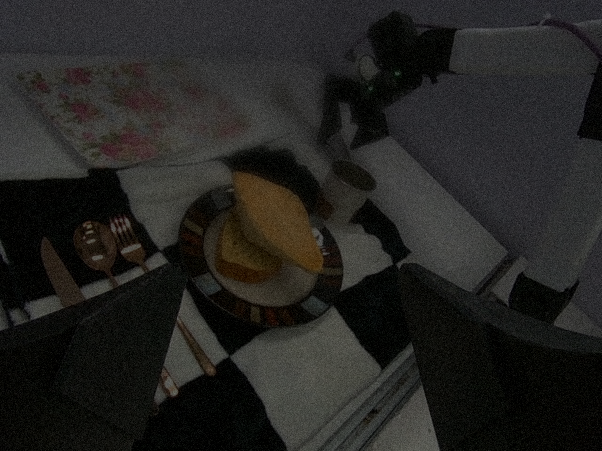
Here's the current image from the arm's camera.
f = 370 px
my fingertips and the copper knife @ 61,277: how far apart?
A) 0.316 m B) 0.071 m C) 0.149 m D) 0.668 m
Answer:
A)
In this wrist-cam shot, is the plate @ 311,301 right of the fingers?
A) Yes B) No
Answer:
A)
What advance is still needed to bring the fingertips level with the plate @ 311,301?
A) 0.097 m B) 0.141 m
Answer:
B)
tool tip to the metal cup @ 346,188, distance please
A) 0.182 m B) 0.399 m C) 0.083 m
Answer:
B)
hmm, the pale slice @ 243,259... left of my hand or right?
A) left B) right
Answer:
A)
